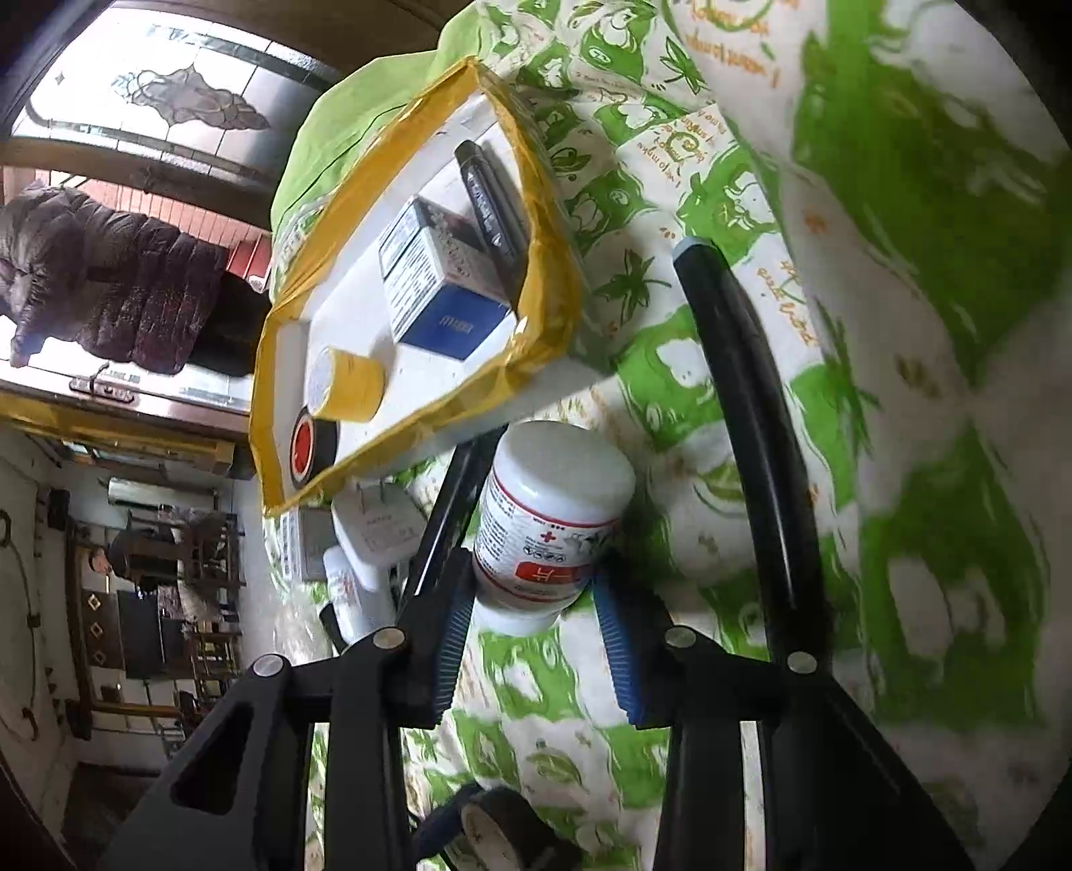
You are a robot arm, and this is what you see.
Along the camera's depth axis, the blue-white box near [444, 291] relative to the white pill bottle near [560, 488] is farther.
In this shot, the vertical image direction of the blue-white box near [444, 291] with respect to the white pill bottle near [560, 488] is up.
